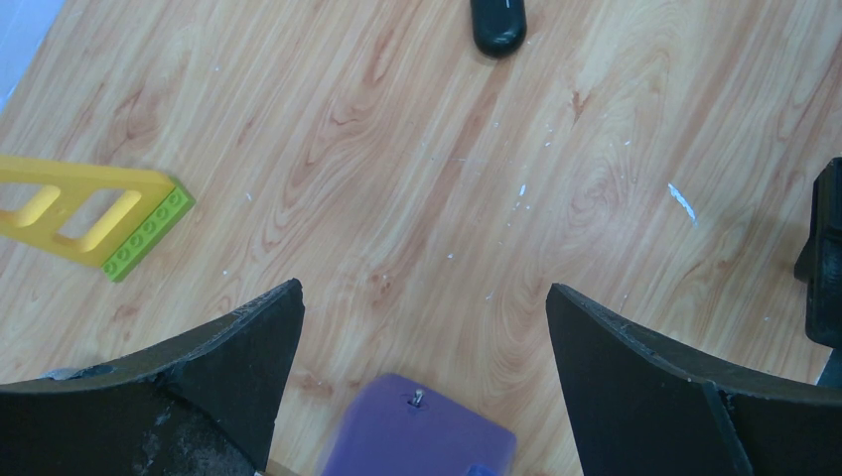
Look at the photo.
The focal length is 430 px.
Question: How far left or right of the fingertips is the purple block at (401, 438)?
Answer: Left 1.3 cm.

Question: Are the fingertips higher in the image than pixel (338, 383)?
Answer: Yes.

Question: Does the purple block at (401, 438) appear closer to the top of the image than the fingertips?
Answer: No.

